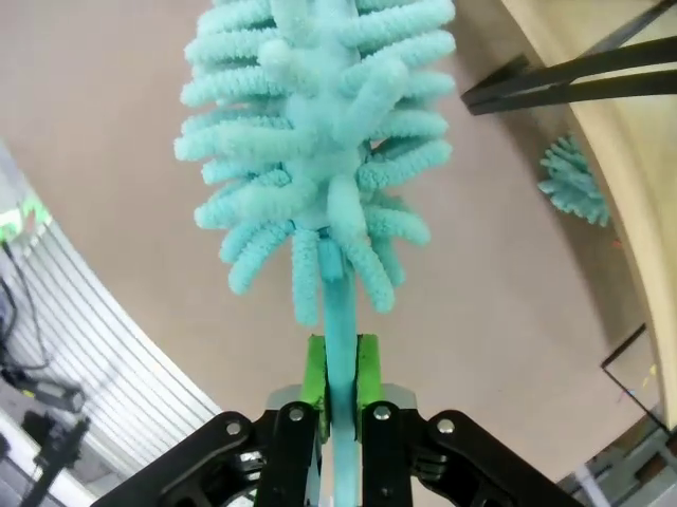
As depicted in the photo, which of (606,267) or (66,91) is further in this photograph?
(606,267)

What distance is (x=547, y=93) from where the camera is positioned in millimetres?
194

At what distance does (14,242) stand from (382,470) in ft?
2.328

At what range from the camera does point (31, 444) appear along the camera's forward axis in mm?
541

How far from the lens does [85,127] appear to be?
0.337m

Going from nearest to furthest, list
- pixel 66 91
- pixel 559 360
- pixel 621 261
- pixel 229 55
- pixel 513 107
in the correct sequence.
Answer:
pixel 229 55 → pixel 513 107 → pixel 66 91 → pixel 621 261 → pixel 559 360

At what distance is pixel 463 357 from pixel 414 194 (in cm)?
20.3

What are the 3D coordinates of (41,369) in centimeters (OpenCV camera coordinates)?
(-60.7, 22.1, 58.9)

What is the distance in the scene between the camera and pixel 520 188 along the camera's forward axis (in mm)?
368

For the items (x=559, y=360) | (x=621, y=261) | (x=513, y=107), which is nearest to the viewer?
(x=513, y=107)

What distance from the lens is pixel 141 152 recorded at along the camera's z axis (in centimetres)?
35.0

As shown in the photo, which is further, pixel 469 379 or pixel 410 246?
pixel 469 379

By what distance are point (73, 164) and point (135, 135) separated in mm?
91

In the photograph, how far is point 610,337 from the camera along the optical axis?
1.409ft

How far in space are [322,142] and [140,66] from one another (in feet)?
1.157

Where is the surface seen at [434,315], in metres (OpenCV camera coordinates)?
(0.105, 0.059, 0.409)

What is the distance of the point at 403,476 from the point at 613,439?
69.1cm

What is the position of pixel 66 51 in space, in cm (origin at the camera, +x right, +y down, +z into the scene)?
(-31.2, -24.1, 30.8)

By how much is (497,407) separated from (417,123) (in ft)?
1.534

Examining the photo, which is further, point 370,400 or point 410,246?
point 410,246

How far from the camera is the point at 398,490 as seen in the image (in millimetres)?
72

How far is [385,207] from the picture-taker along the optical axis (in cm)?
10.8

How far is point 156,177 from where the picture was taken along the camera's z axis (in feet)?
1.177
